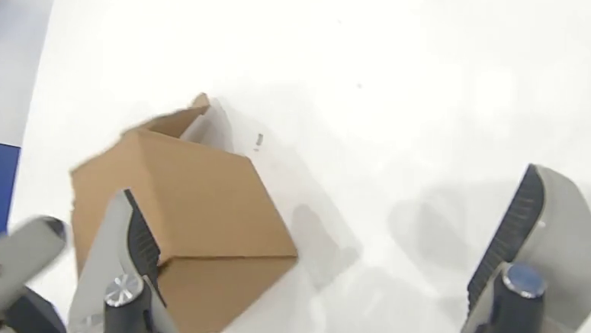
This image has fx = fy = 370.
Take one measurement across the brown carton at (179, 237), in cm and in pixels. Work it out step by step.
True size ≈ 11.3 cm
Endpoints: (115, 144), (234, 317)
Size in the image = √((234 - 115)² + (317 - 144)²) = 210 px
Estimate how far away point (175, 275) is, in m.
0.149
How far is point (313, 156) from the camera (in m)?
0.213
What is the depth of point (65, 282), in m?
0.355
